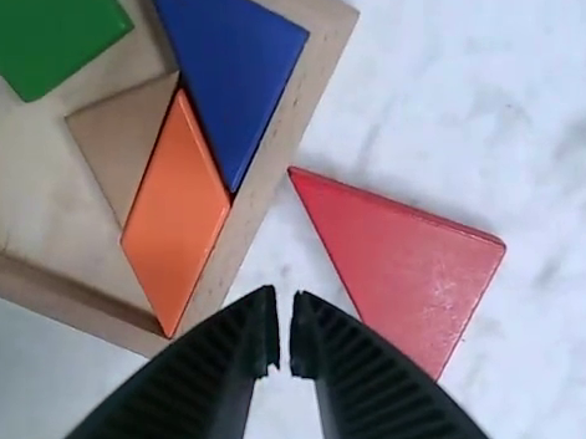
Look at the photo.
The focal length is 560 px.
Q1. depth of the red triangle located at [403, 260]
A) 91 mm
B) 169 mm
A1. B) 169 mm

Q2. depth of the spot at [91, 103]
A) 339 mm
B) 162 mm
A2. B) 162 mm

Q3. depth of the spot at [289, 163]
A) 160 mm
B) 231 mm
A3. A) 160 mm

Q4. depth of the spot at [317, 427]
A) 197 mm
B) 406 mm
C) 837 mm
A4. A) 197 mm

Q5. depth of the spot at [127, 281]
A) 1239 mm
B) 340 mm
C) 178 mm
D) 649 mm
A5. C) 178 mm

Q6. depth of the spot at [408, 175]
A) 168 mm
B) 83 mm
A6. A) 168 mm

